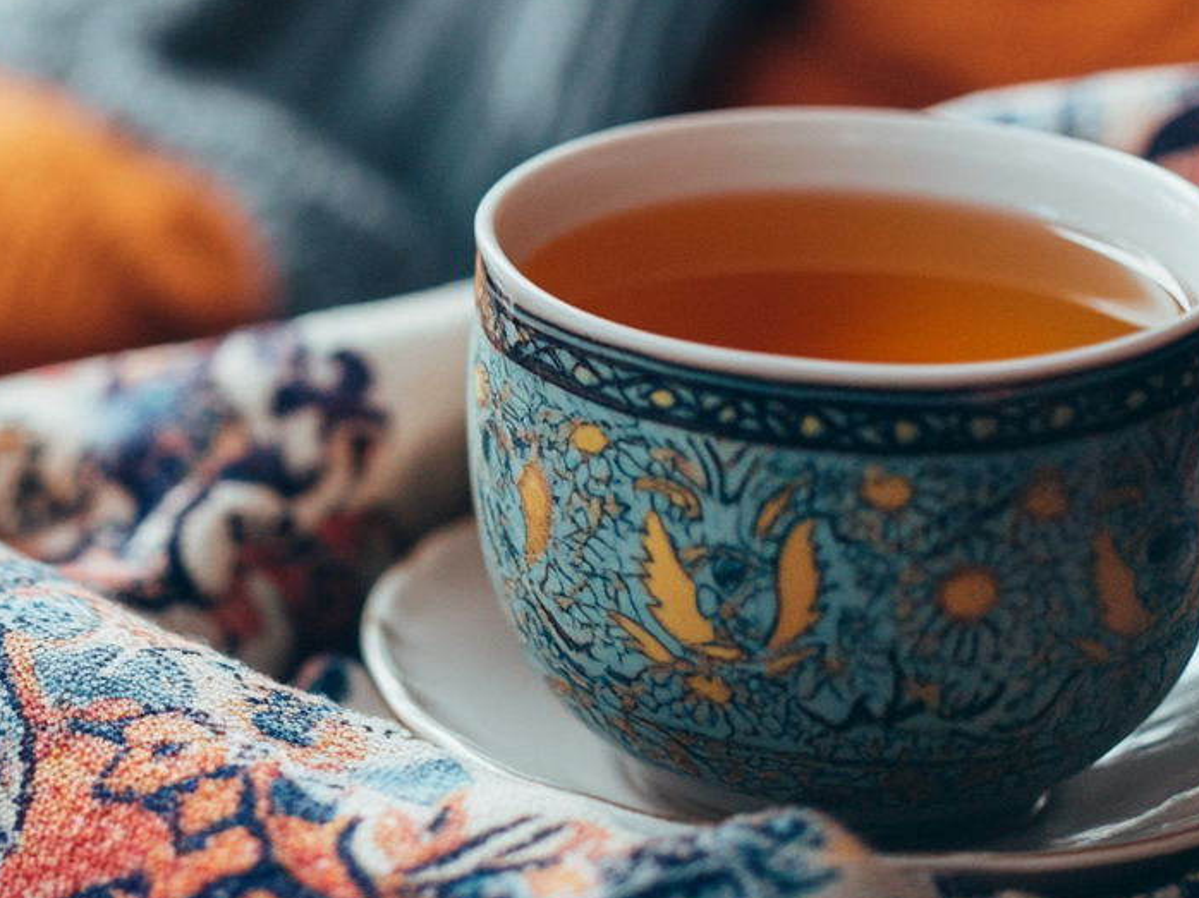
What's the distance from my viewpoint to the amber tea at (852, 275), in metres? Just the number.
0.385

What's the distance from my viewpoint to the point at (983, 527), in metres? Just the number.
0.313

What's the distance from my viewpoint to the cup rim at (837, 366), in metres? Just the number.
0.309

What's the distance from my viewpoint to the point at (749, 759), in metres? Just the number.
0.332

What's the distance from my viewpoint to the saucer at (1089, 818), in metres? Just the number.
0.343

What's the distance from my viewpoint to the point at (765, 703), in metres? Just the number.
0.325

